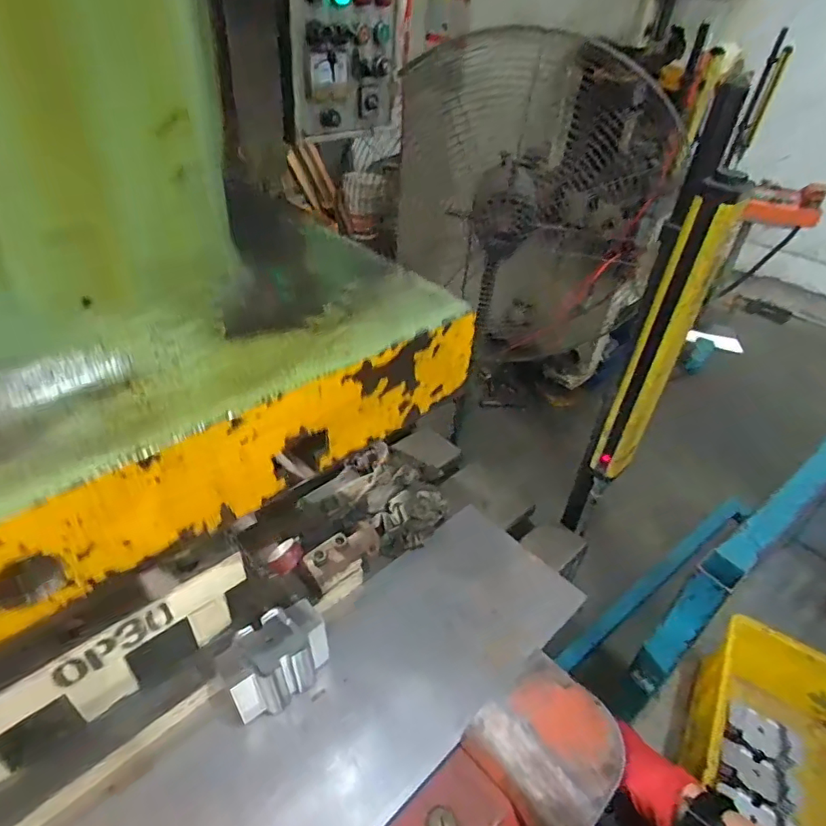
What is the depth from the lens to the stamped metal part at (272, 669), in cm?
54.9
